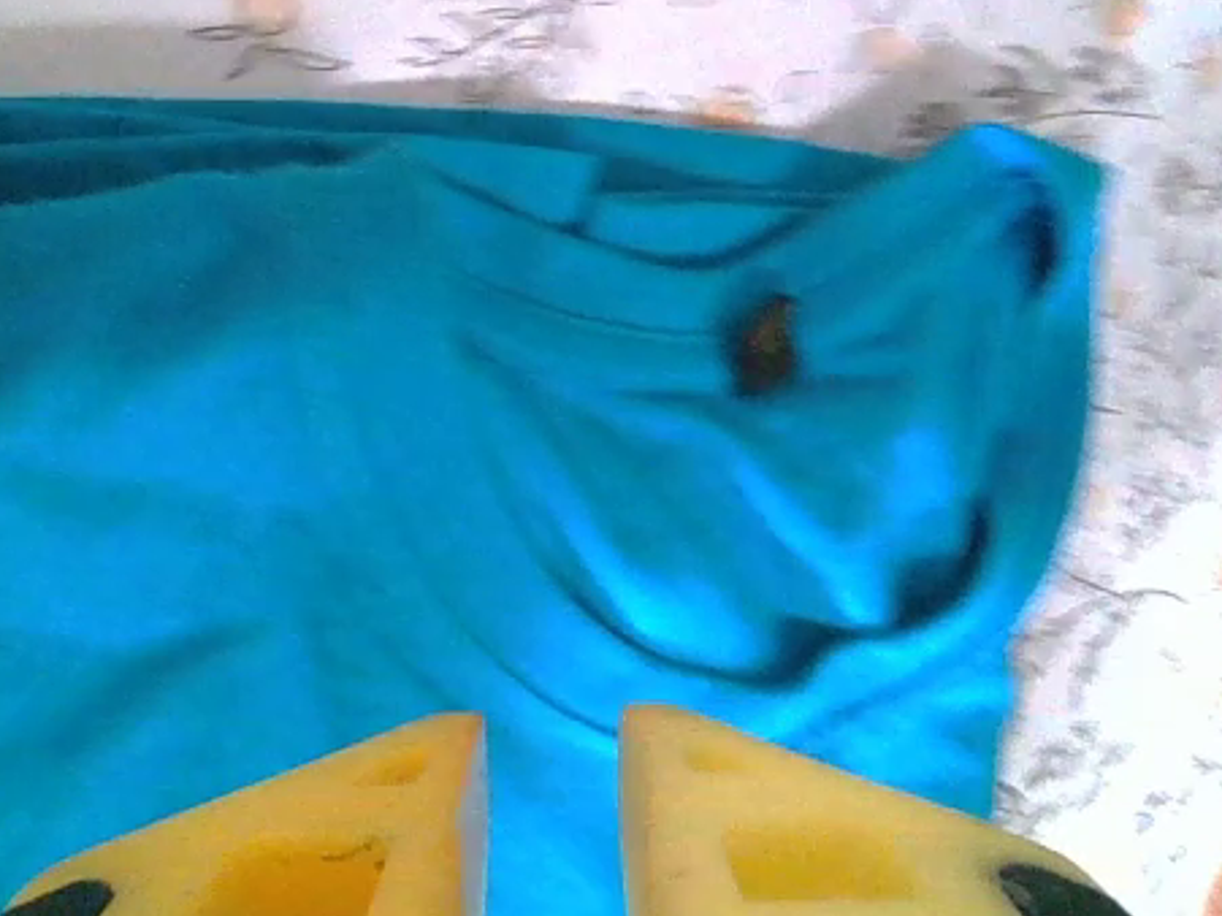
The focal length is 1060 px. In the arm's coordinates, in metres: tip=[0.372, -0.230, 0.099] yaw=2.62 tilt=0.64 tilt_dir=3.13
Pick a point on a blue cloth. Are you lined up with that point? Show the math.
Blue cloth: at (288, 429)
Going straight down, the gripper lands at: (287, 558)
Error right in the image ≈ 0.000 m
Error up in the image ≈ 0.020 m
Image right, in the arm's axes = (cos(yaw), sin(yaw)) = (cos(2.62), sin(2.62)) = (-0.867, 0.498)
Image up, in the arm's axes = (-sin(yaw), cos(yaw)) = (-0.498, -0.867)
Move = error right * image right + error up * image up = 0.000 * (-0.867, 0.498) + 0.020 * (-0.498, -0.867) = (-0.010, -0.017) m
Goal = tip + move = (0.372, -0.230) + (-0.010, -0.017) = (0.362, -0.247) m
Distance to move = sqrt((-0.010)^2 + (-0.017)^2) = 0.01972 m
Lined up (within 0.02 m)? 0.01972 < 0.02, so yes
